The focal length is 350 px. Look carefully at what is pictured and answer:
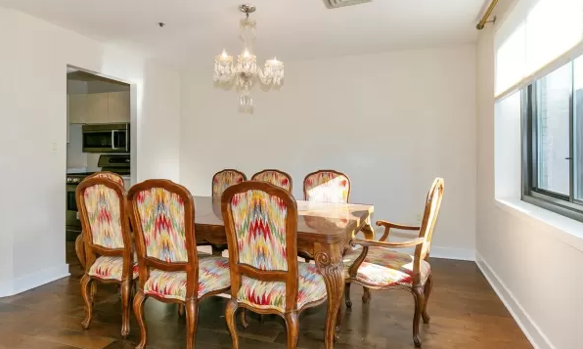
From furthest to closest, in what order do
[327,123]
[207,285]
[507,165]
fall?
[327,123] → [507,165] → [207,285]

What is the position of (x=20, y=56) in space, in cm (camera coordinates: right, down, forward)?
(-241, -105, 295)

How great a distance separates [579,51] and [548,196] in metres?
1.21

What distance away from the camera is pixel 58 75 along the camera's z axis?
3291mm

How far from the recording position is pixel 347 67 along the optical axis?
4439 millimetres

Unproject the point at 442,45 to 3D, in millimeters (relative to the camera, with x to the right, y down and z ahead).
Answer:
(1723, -1483, 4028)

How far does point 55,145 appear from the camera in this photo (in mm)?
3306

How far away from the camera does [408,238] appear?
4439 mm

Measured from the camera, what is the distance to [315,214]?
251 centimetres

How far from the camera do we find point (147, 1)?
8.98 feet

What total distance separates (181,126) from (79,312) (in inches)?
122

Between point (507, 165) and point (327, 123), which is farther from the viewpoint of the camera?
point (327, 123)

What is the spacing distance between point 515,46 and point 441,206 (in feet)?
6.74

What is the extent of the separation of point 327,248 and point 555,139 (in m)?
1.89

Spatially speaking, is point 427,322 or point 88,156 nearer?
point 427,322

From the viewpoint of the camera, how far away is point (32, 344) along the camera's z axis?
2.17 m

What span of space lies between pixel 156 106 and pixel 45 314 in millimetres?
2892

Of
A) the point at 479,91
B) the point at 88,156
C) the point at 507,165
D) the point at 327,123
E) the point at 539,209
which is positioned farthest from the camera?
the point at 88,156

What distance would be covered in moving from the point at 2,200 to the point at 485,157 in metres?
4.49

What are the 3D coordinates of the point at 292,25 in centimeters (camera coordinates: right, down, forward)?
(1, -145, 334)

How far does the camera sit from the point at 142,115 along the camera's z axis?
14.5 feet

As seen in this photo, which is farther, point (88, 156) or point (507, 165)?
point (88, 156)

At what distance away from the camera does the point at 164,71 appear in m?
4.82
